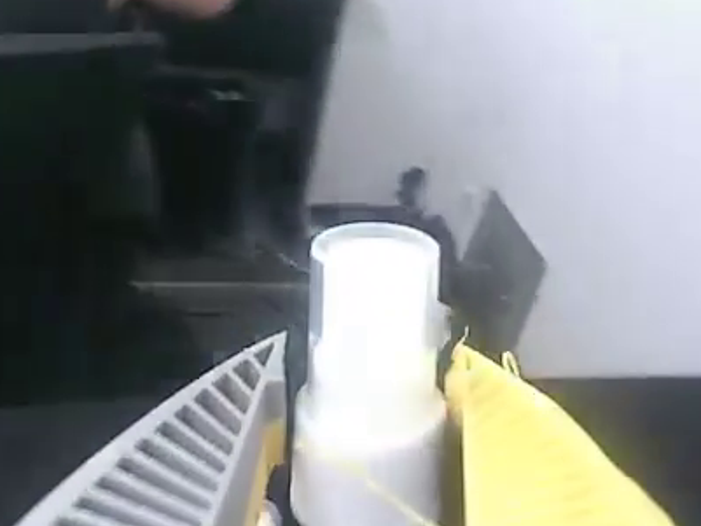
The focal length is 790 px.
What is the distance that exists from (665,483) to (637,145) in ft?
2.128

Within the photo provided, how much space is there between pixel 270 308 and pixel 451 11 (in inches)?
30.22

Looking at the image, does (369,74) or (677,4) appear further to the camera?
(369,74)

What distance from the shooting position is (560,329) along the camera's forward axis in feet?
4.403

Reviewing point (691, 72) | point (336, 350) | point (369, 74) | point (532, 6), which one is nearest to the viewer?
point (336, 350)

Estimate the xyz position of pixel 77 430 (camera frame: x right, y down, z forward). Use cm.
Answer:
(-18.0, 11.0, 54.4)

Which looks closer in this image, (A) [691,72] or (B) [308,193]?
(A) [691,72]

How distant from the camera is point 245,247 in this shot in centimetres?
197.0

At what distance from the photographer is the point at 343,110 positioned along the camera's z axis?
184.5cm

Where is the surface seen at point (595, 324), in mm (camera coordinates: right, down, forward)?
(382, 95, 1240)

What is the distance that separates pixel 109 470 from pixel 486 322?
1.559m

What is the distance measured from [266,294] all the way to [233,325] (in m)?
0.129

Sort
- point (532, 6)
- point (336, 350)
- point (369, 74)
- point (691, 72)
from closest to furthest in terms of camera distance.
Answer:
1. point (336, 350)
2. point (691, 72)
3. point (532, 6)
4. point (369, 74)

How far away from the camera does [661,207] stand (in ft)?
3.489

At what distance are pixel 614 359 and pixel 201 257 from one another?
105.2cm

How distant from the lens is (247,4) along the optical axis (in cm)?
165.6

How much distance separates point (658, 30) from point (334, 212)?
1100 millimetres

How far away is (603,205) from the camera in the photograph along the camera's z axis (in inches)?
47.05

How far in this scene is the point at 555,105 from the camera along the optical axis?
1.302 meters

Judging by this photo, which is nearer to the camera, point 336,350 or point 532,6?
point 336,350

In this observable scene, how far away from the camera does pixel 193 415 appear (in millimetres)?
107

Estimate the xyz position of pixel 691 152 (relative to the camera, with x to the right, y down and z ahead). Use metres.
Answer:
(0.436, -0.140, 0.999)

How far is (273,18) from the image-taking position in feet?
5.534
